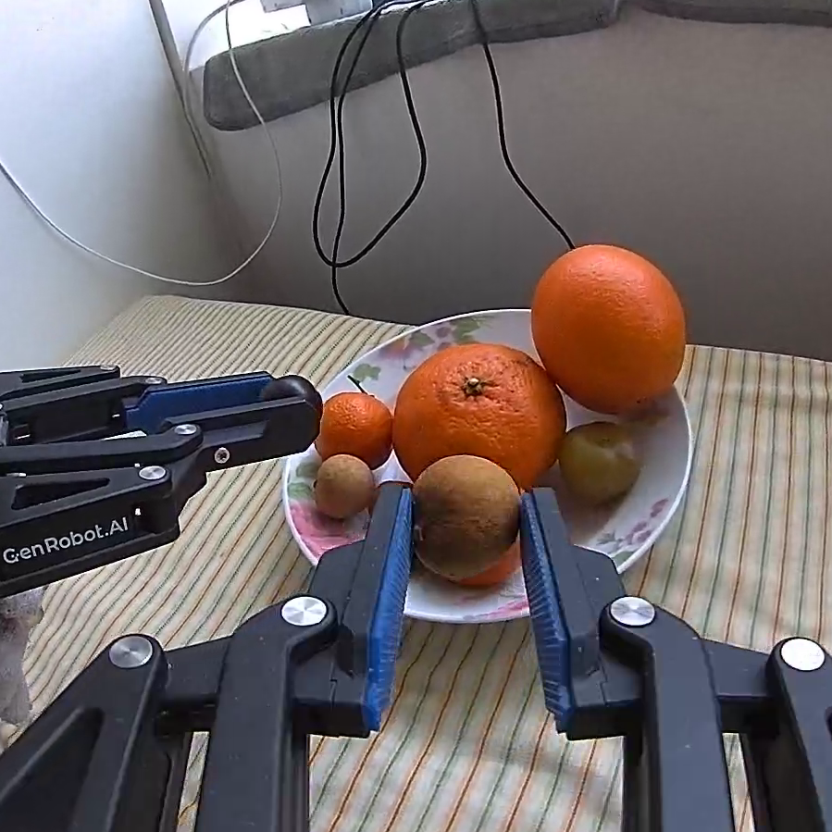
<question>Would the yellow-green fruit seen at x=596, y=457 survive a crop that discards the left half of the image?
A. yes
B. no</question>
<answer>A.</answer>
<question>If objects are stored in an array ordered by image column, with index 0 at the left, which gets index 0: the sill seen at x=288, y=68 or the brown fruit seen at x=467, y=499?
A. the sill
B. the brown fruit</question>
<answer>A.</answer>
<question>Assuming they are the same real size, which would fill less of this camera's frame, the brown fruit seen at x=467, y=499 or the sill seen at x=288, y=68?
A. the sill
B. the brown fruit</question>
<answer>A.</answer>
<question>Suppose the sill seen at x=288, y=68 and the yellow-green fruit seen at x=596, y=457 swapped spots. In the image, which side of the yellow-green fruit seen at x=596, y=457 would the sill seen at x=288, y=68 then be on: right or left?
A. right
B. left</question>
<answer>A.</answer>
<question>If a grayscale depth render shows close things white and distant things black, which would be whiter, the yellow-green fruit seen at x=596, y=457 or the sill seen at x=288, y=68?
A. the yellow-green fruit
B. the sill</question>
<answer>A.</answer>
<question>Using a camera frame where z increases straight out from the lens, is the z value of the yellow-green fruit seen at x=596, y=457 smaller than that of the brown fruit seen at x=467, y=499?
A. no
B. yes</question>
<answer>A.</answer>
